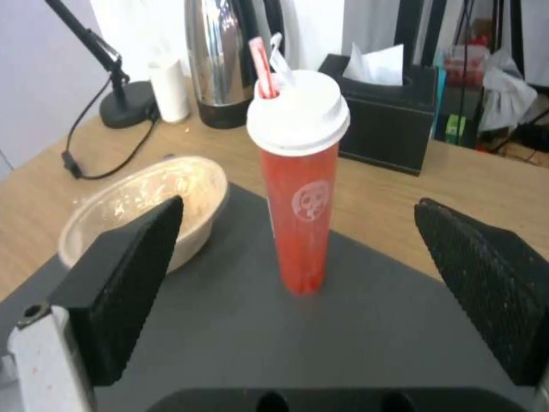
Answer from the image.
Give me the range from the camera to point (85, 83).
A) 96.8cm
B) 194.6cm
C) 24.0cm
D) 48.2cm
A)
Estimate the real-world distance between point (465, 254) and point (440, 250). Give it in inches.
0.6in
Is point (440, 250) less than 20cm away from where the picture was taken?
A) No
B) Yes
B)
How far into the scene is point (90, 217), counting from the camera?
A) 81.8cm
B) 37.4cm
B)
